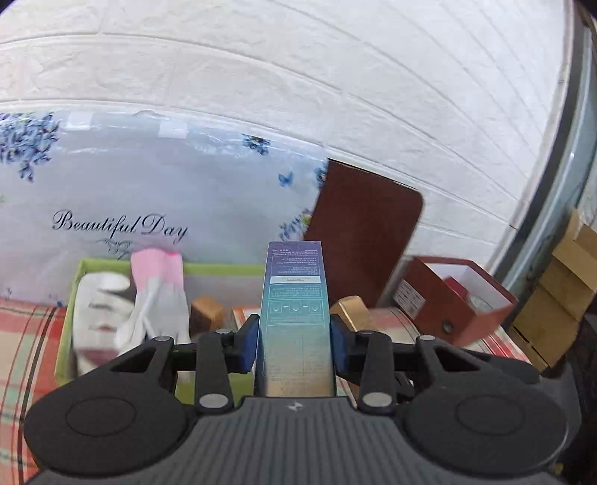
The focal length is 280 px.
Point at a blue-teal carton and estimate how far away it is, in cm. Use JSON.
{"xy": [295, 317], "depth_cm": 13.8}
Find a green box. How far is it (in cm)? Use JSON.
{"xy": [67, 317], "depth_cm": 18.7}
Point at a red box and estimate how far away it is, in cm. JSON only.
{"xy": [448, 302], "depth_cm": 43.0}
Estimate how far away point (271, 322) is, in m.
0.14
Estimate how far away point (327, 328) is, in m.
0.13
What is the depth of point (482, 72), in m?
0.34
